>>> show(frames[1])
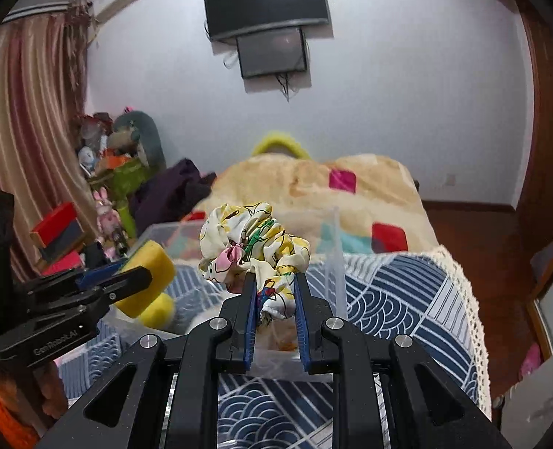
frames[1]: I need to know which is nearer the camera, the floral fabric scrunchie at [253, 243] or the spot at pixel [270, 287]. the spot at pixel [270, 287]
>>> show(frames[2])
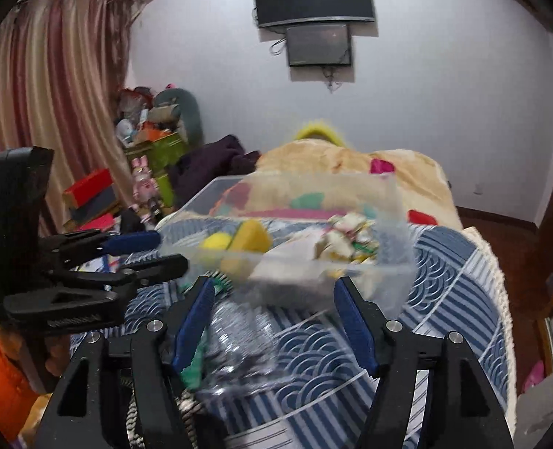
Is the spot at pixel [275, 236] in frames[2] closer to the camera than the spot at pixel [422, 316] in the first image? no
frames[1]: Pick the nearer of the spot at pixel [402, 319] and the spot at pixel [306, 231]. the spot at pixel [402, 319]
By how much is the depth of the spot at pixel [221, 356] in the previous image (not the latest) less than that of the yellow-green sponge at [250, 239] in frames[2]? 0.172 meters
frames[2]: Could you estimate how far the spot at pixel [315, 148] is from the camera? 0.761 meters
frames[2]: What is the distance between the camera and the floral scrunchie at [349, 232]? 0.201 meters
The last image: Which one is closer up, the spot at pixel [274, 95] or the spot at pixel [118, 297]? the spot at pixel [118, 297]
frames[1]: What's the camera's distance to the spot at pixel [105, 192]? 0.873 meters
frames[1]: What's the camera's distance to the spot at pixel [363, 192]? 0.620 meters
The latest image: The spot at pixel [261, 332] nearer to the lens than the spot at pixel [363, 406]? no
